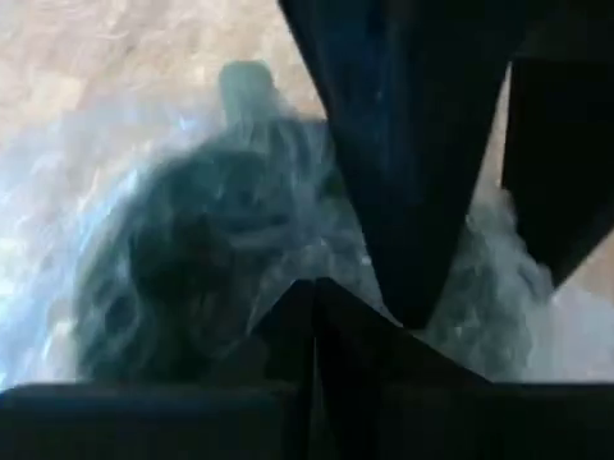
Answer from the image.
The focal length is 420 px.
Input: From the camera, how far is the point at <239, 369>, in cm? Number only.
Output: 6.0
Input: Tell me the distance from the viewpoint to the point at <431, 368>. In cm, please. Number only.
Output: 6.4
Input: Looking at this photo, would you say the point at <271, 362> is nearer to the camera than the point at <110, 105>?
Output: Yes
